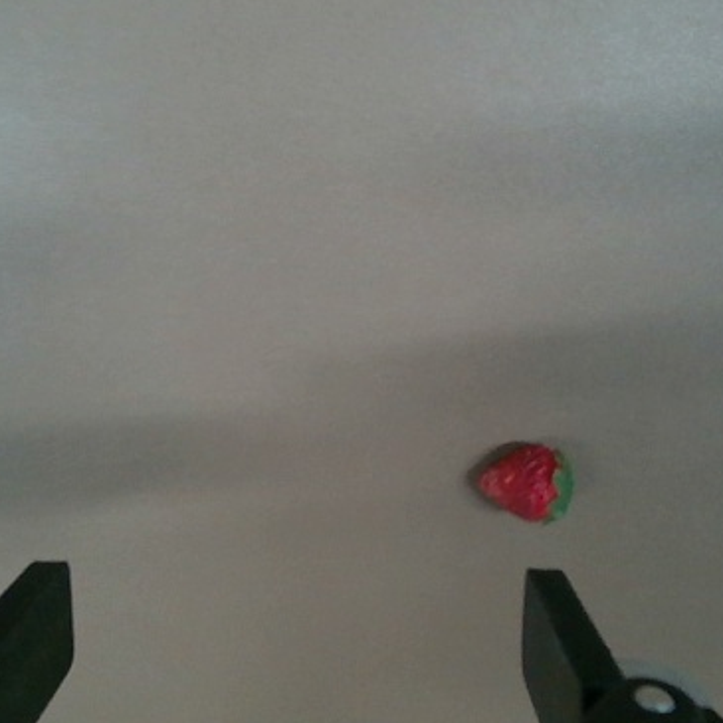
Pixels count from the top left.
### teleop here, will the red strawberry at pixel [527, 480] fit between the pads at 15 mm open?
No

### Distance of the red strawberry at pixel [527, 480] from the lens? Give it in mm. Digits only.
304

